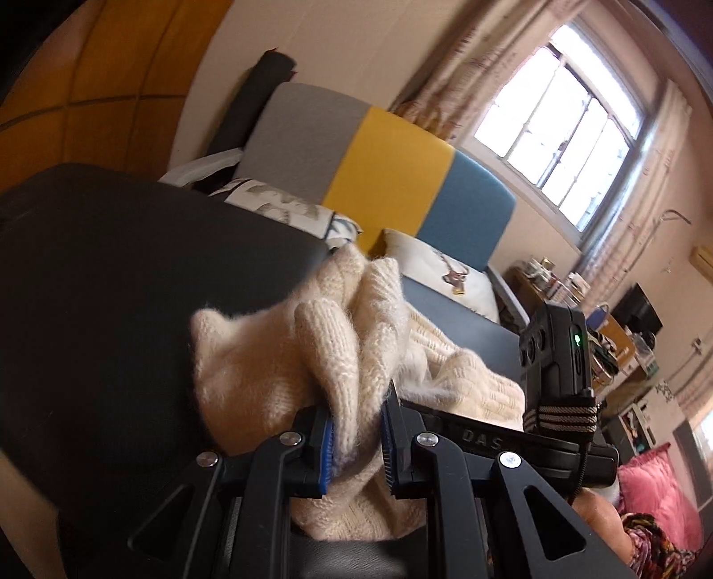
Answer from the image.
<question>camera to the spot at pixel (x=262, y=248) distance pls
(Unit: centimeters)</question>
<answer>Approximately 42.6 cm</answer>
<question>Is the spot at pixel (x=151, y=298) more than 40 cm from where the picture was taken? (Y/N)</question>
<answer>N</answer>
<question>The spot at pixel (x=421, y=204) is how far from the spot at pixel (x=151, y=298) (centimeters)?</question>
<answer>Approximately 99.1 cm</answer>
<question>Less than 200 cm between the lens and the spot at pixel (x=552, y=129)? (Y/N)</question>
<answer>Y</answer>
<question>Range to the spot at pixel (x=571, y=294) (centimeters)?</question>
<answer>Approximately 121.0 cm</answer>
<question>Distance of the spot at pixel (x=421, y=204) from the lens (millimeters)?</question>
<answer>Approximately 1005 mm</answer>
